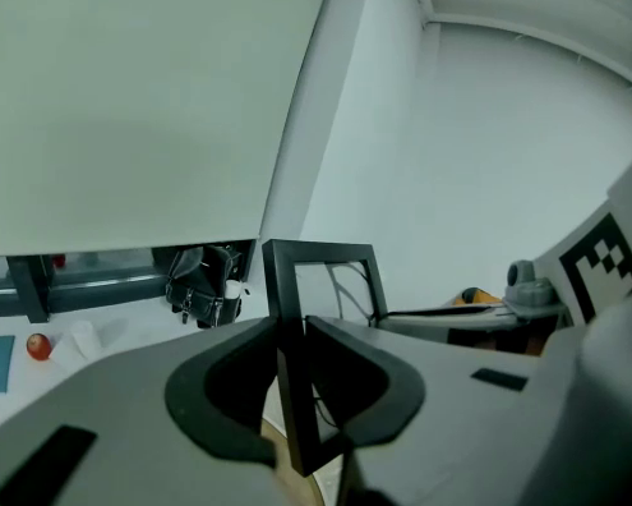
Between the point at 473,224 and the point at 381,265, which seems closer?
the point at 473,224

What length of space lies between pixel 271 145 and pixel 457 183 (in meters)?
1.318

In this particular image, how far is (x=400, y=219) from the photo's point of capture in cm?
146.0

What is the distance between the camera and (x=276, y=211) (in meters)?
0.789

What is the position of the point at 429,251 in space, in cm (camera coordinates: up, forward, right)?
(-0.3, 139.3, 86.5)

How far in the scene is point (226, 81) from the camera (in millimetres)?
404

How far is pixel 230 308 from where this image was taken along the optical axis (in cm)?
65.5

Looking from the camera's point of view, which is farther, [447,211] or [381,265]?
[381,265]

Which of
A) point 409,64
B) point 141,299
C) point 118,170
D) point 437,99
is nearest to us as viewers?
point 118,170

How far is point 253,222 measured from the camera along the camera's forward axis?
77.4cm

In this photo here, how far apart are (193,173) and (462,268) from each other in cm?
170.6

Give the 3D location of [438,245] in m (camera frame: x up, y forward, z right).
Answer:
(0.032, 1.352, 0.919)

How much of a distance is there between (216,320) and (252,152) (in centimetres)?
62.0

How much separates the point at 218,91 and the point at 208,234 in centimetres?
48.1

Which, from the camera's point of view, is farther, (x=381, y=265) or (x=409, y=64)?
(x=381, y=265)

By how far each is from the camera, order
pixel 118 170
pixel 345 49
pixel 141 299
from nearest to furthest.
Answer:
1. pixel 118 170
2. pixel 345 49
3. pixel 141 299

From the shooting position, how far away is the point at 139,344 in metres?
0.458

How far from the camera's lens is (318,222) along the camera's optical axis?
80.6 cm

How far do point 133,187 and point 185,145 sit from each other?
0.190 meters

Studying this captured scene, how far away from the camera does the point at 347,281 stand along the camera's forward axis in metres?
0.155

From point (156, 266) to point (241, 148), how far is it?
66.7 cm

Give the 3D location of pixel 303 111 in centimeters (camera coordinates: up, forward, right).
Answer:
(55.5, 63.9, -3.9)

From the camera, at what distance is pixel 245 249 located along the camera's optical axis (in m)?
0.910
